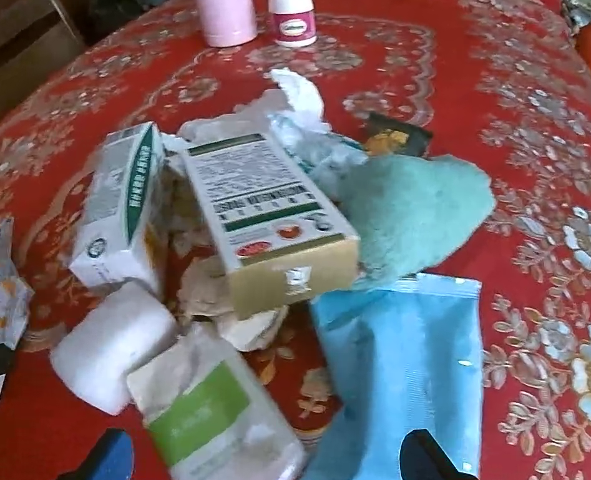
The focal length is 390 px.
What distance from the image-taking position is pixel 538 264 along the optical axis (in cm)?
20.6

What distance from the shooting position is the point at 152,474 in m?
0.143

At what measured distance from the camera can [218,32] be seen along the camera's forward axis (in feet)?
1.390

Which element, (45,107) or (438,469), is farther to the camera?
(45,107)

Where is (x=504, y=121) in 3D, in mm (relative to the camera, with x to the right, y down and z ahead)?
(191, -119, 308)

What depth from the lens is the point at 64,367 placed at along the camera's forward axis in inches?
5.48

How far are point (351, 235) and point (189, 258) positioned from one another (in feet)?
0.382

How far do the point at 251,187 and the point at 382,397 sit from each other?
0.334 ft

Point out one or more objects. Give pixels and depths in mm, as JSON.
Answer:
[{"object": "soft teal cloth", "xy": [419, 200], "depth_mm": 170}, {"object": "red label", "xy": [294, 27], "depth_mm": 398}, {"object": "white foam block", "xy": [115, 344], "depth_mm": 150}, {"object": "flat light blue packet", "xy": [399, 388], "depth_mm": 139}]

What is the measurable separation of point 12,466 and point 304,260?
7.66 inches

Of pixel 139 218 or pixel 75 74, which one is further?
pixel 75 74

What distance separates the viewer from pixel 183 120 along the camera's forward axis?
0.327 meters

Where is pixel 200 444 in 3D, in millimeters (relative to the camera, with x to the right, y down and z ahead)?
(-38, 80, 134)

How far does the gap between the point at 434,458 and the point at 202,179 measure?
14.5 cm

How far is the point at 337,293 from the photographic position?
0.557ft

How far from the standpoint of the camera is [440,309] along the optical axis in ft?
0.571

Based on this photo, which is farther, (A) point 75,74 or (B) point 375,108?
(A) point 75,74

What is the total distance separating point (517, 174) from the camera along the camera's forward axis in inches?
10.19
